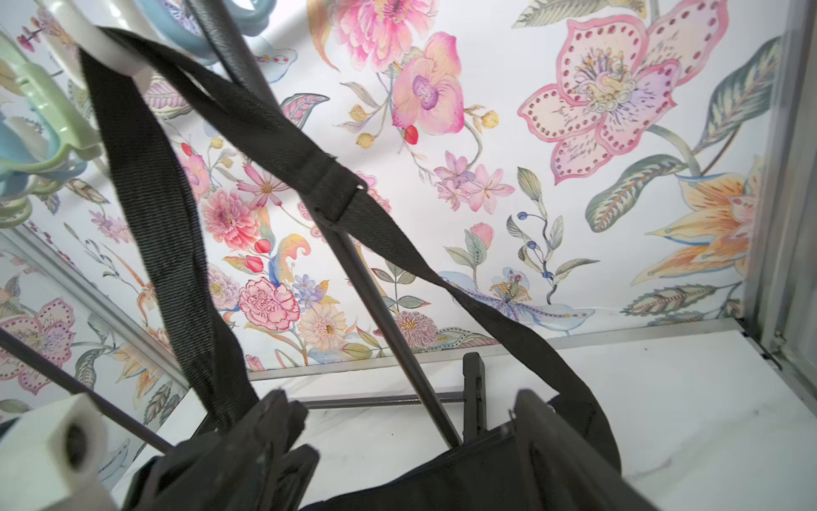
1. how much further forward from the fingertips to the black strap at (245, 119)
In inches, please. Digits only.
3.3
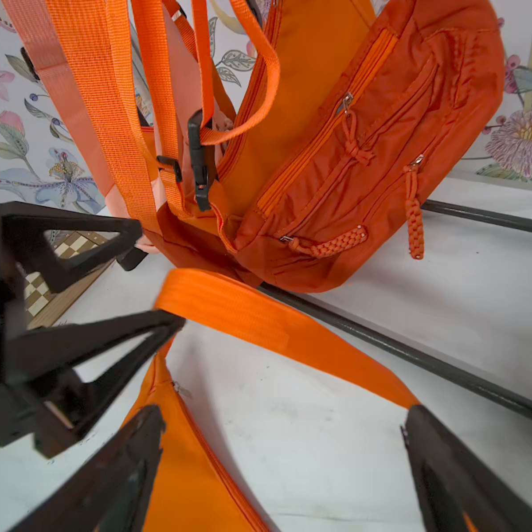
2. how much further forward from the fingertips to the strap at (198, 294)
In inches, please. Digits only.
2.9
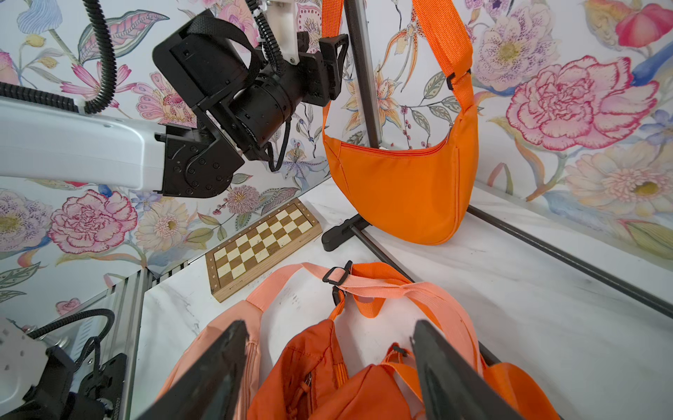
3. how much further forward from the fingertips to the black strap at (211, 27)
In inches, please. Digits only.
6.5
